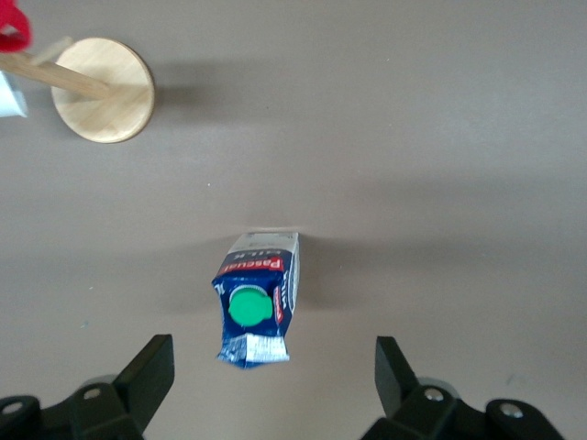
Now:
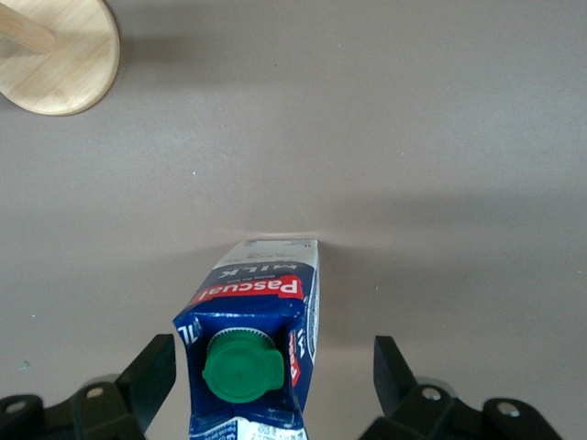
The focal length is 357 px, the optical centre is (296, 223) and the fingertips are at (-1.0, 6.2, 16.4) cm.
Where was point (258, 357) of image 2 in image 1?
[258, 301]
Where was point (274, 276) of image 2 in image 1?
[267, 257]
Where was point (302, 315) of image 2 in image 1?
[283, 280]
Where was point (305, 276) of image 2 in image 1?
[286, 258]
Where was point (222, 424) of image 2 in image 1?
[238, 338]
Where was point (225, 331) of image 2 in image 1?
[240, 288]
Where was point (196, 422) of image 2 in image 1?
[226, 335]
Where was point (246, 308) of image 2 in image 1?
[251, 275]
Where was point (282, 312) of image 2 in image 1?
[271, 277]
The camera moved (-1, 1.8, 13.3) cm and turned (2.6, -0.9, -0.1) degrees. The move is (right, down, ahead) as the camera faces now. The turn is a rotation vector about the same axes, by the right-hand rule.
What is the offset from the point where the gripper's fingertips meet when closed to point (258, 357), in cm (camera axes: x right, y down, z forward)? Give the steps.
Match in image 1: (258, 301)
Lens distortion: small
With the camera's turn undone = (258, 301) rotated by (-2.6, 0.9, 0.1) degrees = (263, 318)
Parallax in y = 318 - 357 = -39 px
Pixels from centre = 318 - 223 = 95 px
Depth = (focal length * move down - pixels from centre * move ahead) / parallax = (357 * 1.8 - 95 * 13.3) / (-39) = (642.6 - 1263.5) / (-39) = -620.9 / (-39) = 15.9 cm
Right of the camera = (x - centre x) * depth / focal length = (258 - 296) * 15.9 / 357 = -1.7 cm
Down from the camera = (y - centre y) * depth / focal length = (357 - 223) * 15.9 / 357 = 6.0 cm
From the fingertips = (right, down, depth) - fingertips = (-1.7, 6.0, 15.9) - (-1.0, 6.2, 16.4) = (-0.7, -0.2, -0.5) cm
Between the fingers? yes
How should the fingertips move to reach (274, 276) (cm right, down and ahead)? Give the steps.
Match in image 1: (267, 257)
Lens distortion: small
With the camera's turn undone = (267, 257) rotated by (-2.6, 0.9, 0.1) degrees = (272, 273)
Parallax in y = 273 - 276 = -3 px, too small to triangulate
Depth ≈ 19.4 cm
Right of the camera = (x - centre x) * depth / focal length = (274 - 296) * 19.4 / 357 = -1.2 cm
Down from the camera = (y - centre y) * depth / focal length = (276 - 223) * 19.4 / 357 = 2.9 cm
From the fingertips = (right, down, depth) - fingertips = (-1.2, 2.9, 19.4) - (-1.0, 6.2, 16.4) = (-0.2, -3.3, 3.0) cm
Between the fingers? no
